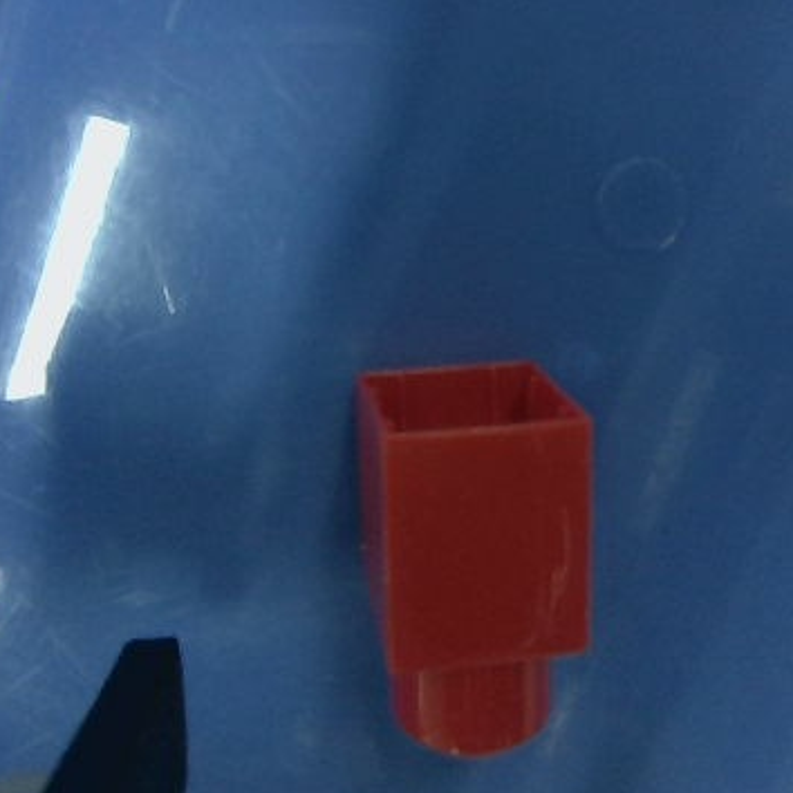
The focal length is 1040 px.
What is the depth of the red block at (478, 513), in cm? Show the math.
True span: about 6.2 cm
Endpoints: (472, 365), (489, 753)
Apparent span = sqrt((489 - 472)^2 + (753 - 365)^2) = 388 px
Depth = focal length * true span / apparent span = 1040 * 6.2 / 388 = 16.6 cm
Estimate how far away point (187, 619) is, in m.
0.177
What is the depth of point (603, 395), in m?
0.182
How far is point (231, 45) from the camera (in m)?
0.160
